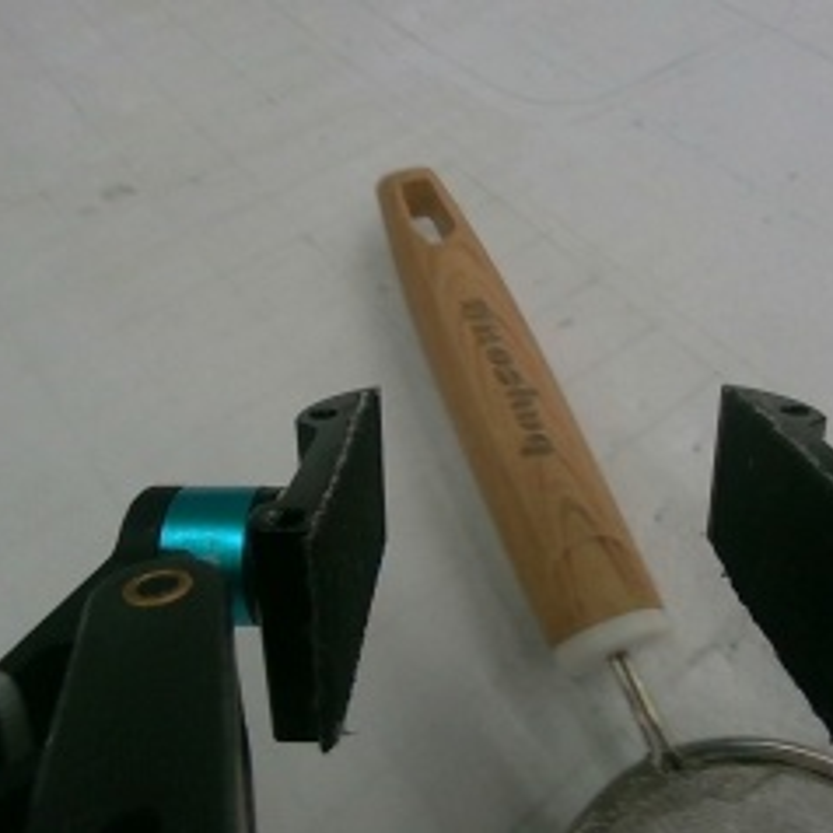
**narrower than 4.5 centimetres, the wooden handle at <512, 411>? (Y/N)**
Y.

**In this picture, how far from the camera is the small strainer at <754, 796>, in cm? Don't use digits.**
Nine centimetres.

